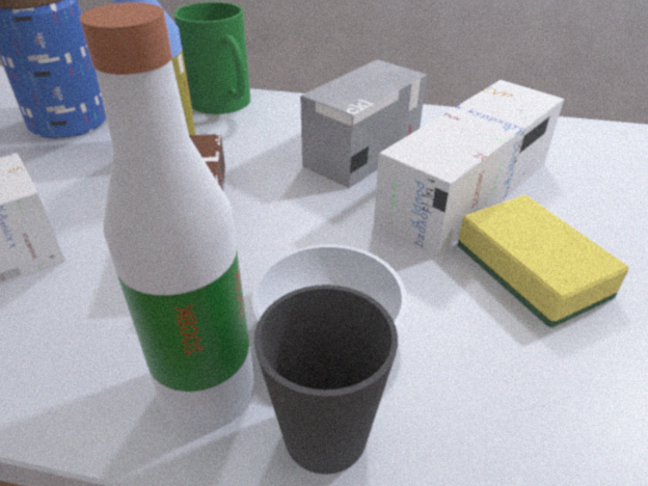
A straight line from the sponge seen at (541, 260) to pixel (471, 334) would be 77mm long.
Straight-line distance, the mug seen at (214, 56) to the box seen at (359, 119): 217mm.
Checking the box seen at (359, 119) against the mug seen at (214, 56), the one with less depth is the box.
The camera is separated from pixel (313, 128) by 516mm.
